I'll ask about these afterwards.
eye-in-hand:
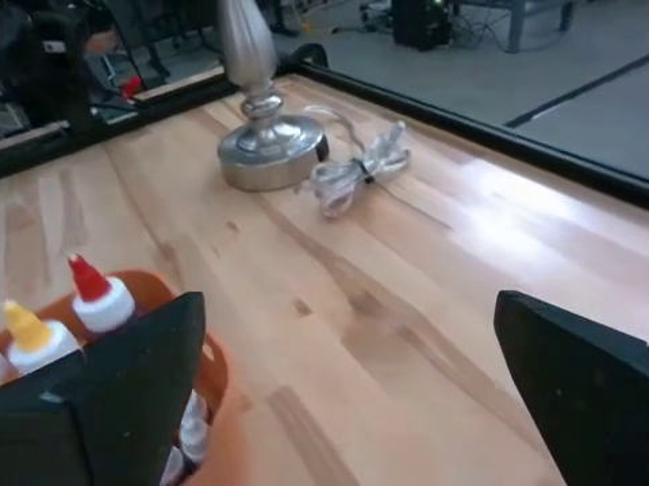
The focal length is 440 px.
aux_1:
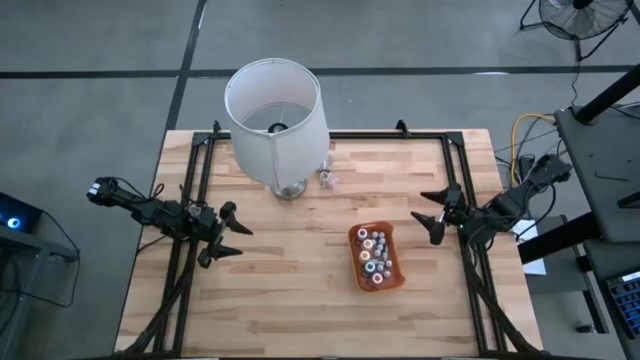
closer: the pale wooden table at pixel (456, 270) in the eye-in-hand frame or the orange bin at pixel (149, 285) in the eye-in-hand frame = orange bin
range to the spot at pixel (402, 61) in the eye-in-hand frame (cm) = 335
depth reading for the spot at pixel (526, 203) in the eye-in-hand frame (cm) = 40
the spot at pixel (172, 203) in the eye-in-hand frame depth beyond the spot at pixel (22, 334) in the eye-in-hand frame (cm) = 29
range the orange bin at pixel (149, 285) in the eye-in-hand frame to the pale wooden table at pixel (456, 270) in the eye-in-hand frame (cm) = 22
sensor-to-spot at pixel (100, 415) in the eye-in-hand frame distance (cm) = 6
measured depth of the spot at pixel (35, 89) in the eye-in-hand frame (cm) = 49
